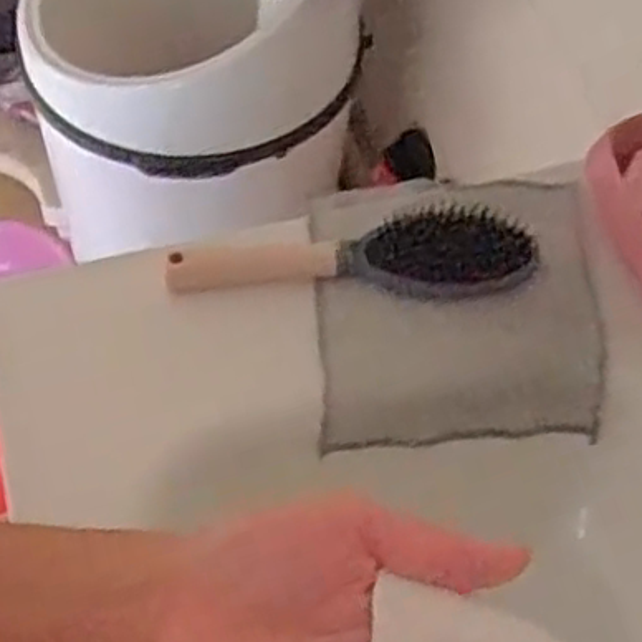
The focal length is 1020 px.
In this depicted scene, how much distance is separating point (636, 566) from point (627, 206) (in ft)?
0.744

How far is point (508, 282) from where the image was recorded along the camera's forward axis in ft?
2.112

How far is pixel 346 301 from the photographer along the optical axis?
62.9cm

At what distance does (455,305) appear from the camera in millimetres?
638

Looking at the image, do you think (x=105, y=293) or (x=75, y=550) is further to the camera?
(x=105, y=293)

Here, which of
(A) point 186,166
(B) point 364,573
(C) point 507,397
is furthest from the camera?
(A) point 186,166

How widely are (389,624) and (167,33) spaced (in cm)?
109.4

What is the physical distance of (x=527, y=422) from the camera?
0.641 metres

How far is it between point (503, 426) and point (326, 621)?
1.137 ft

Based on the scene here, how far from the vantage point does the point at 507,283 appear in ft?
2.110

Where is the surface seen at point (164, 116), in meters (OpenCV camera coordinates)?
(-0.162, -0.211, 1.054)

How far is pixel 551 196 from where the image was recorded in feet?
2.235

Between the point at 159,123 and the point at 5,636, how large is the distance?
798mm

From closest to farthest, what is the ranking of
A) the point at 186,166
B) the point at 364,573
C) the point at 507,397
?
the point at 364,573 < the point at 507,397 < the point at 186,166

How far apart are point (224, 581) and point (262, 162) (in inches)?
32.89

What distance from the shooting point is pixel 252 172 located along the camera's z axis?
43.74 inches

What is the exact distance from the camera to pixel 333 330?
619 millimetres

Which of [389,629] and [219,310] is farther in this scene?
[219,310]

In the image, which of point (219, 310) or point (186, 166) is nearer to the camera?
point (219, 310)

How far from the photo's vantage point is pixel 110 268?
24.69 inches

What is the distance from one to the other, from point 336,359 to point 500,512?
0.452 ft

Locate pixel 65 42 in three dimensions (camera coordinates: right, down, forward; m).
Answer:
(-0.329, -0.359, 1.307)

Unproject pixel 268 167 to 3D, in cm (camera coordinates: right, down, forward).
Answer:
(-5.7, -16.7, 111.6)
